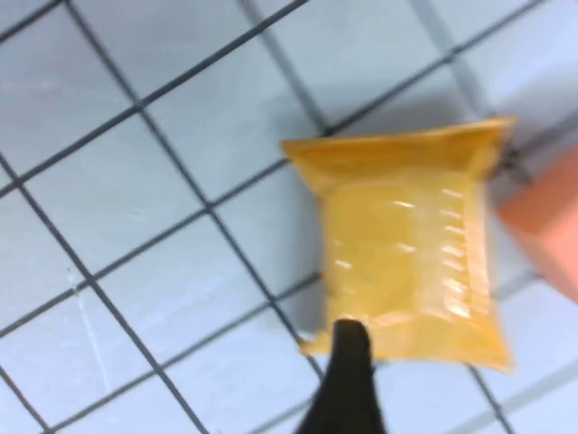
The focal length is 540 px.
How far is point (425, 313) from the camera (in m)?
0.174
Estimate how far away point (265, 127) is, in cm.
18.7
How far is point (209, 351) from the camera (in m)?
0.201
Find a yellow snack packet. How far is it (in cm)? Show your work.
Position in the image: (406, 245)
Endpoints: (396, 134), (396, 358)
Span in pixels = 358 − 134 = 224 px
True span ≈ 7.2 cm
Depth = focal length × true span / span in pixels = 540 × 7.2 / 224 = 17.4 cm
